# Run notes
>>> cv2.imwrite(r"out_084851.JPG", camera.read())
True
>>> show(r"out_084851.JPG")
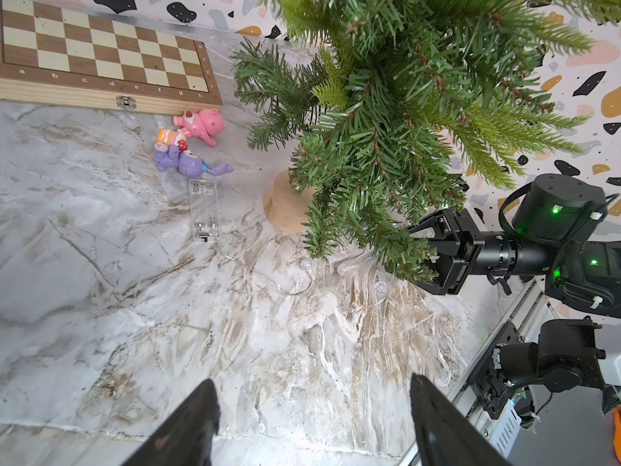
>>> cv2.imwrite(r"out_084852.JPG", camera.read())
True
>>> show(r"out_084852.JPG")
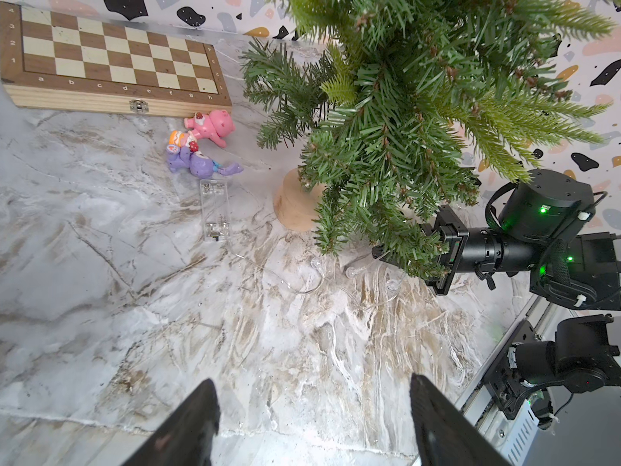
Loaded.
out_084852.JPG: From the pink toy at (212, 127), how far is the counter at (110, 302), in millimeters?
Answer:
The real-world distance between the pink toy at (212, 127) and the counter at (110, 302) is approximately 244 mm.
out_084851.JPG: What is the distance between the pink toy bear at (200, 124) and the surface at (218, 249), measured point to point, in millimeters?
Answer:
Taking depth into account, the pink toy bear at (200, 124) and the surface at (218, 249) are 169 mm apart.
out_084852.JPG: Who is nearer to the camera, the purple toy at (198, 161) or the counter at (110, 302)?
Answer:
Of the purple toy at (198, 161) and the counter at (110, 302), nearest the camera position is the counter.
